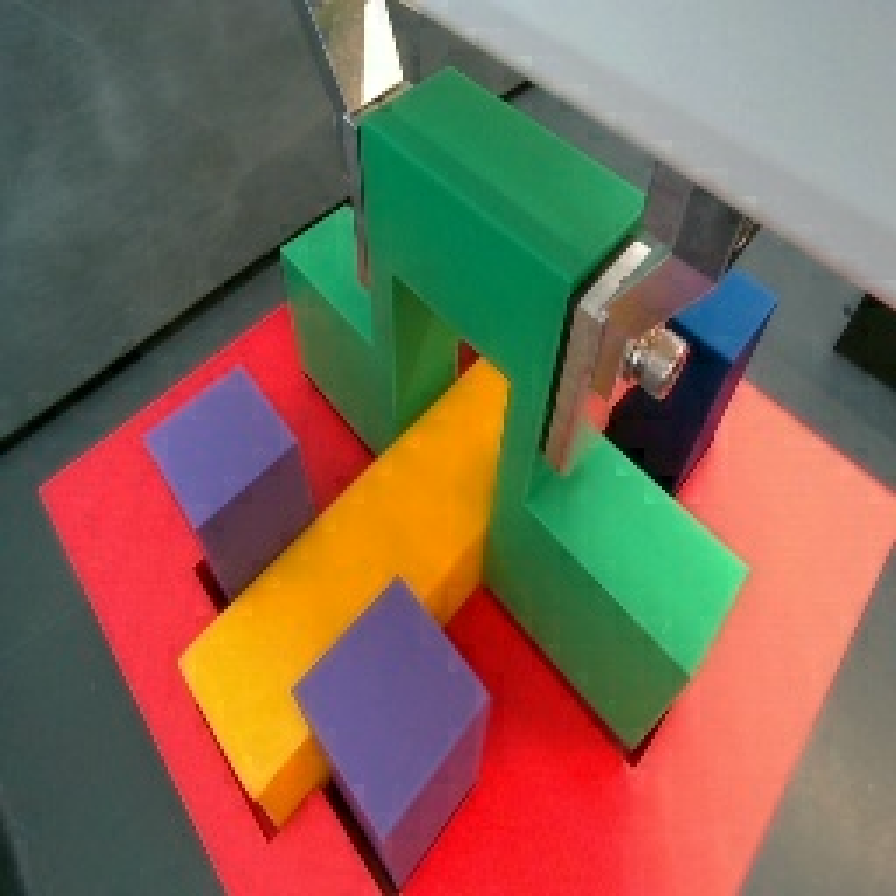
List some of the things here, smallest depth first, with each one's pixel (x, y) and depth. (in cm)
purple block: [397, 712]; 11.2 cm
purple block: [229, 460]; 14.2 cm
red board: [554, 806]; 15.4 cm
yellow block: [418, 512]; 16.6 cm
blue block: [670, 439]; 18.7 cm

